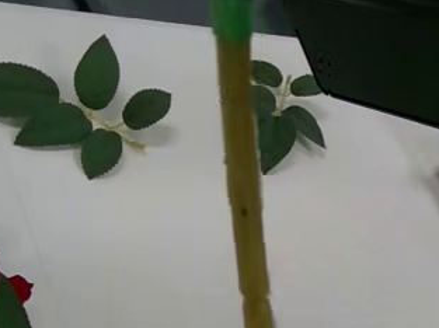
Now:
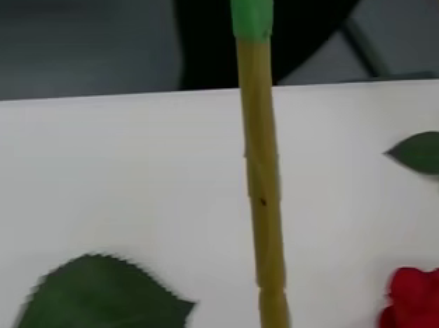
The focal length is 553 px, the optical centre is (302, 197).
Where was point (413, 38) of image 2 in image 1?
[152, 2]
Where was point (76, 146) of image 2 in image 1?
out of view
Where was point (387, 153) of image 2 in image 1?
out of view
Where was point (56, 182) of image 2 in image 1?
out of view
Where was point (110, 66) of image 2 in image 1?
out of view
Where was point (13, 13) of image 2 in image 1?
out of view
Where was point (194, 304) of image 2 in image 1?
out of view
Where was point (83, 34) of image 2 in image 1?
out of view
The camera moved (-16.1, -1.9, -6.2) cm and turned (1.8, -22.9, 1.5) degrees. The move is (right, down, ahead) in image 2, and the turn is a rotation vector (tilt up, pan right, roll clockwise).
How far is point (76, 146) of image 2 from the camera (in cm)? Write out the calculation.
In image 1: out of view, so can't triangulate
Estimated depth: about 41.9 cm
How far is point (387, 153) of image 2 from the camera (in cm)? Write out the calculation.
In image 1: out of view, so can't triangulate
Estimated depth: about 49.9 cm
